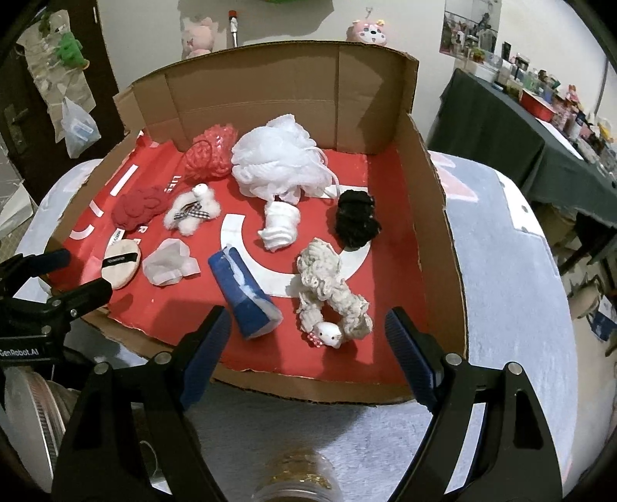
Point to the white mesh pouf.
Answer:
[282,162]

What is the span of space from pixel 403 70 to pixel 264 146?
0.160m

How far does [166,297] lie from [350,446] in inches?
7.17

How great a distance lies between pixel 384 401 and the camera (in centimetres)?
9.6

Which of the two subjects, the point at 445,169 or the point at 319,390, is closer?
the point at 319,390

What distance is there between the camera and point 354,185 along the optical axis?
0.246m

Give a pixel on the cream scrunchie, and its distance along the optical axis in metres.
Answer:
[332,297], 0.138 metres

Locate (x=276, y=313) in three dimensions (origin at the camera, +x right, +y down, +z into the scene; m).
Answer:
(-0.020, 0.044, 0.151)

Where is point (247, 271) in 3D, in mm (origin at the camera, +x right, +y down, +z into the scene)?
(-45, 19, 175)

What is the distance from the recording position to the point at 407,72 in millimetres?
171

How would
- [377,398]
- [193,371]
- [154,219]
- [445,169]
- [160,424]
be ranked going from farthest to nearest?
[445,169] → [154,219] → [377,398] → [193,371] → [160,424]

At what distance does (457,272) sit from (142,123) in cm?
40.5

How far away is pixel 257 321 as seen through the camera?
0.150 metres

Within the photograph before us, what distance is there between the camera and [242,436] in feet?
0.388

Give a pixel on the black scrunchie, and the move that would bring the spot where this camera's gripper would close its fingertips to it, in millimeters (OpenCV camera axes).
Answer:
(357, 224), offset (39, -53, 57)

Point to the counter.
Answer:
[509, 294]

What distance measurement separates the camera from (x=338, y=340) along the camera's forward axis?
0.466 ft

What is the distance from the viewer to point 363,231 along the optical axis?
7.28 inches

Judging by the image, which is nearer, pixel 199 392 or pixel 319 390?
pixel 199 392

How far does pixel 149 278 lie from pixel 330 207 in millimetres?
179

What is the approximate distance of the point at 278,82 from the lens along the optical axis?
0.709ft

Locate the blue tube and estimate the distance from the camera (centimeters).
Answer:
(247, 297), 15.7 centimeters
